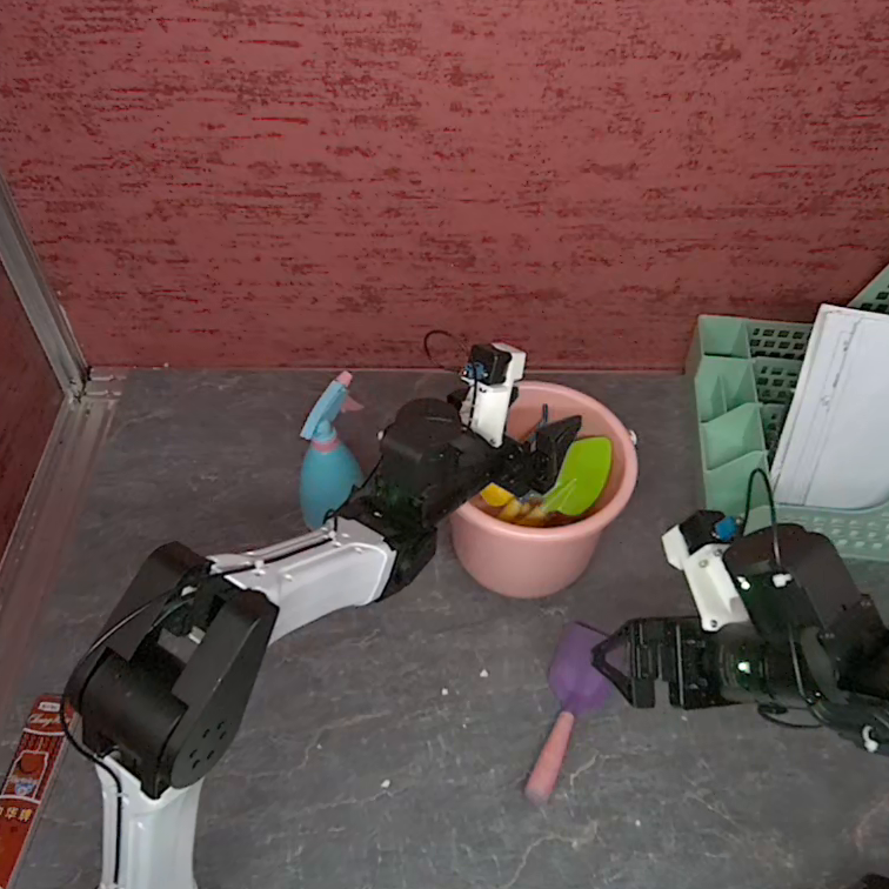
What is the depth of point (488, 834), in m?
0.84
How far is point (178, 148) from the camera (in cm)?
99.6
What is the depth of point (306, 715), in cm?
91.3
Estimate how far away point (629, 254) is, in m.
1.11
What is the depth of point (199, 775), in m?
0.53
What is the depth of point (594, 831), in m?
0.84
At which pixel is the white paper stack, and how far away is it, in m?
(868, 403), 0.925 m
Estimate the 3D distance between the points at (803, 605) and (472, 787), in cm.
45.9
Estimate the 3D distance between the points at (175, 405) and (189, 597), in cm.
68.5
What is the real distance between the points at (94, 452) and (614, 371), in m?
0.75
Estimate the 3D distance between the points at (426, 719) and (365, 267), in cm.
57.8
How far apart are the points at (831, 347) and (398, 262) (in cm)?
53.6
